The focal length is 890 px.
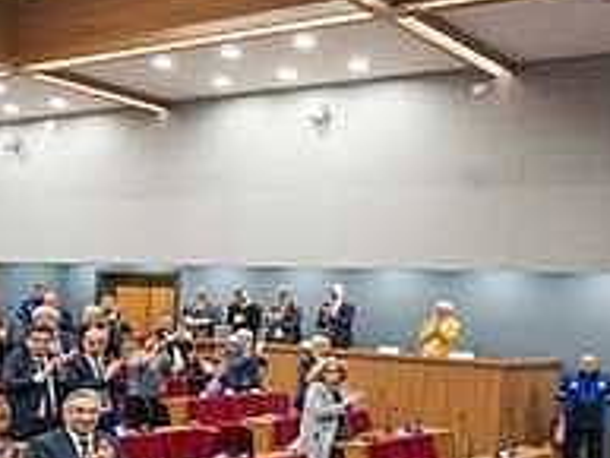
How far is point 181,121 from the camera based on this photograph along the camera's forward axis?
47.9ft

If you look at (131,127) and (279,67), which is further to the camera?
(131,127)

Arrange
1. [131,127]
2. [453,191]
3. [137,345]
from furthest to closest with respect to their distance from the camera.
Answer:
1. [131,127]
2. [453,191]
3. [137,345]

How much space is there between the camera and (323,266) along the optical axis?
13.0 metres

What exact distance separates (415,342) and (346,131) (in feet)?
10.4

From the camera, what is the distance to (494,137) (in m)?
11.4

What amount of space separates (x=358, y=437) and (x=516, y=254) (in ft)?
14.2

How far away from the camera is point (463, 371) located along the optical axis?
9.45 m

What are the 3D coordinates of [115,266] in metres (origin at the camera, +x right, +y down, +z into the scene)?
(-3.18, 0.70, 15.39)

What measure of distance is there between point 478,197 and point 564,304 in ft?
5.82

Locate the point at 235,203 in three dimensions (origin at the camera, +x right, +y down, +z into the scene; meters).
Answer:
(-1.03, -0.34, 13.90)

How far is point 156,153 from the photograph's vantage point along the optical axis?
1489 centimetres

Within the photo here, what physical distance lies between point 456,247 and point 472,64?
2.35 metres

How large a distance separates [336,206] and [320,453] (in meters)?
6.22

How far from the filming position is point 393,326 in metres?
12.4

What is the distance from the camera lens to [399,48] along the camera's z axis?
1092 cm

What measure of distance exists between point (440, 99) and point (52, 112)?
7126 millimetres

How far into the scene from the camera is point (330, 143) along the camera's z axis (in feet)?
42.5

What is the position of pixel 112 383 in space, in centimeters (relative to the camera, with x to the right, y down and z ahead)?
(-176, 146, 826)

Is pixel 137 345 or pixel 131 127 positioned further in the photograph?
pixel 131 127

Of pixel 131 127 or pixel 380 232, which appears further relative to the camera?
pixel 131 127

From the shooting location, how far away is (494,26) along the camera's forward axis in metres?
9.74

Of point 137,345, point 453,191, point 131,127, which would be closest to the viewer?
point 137,345
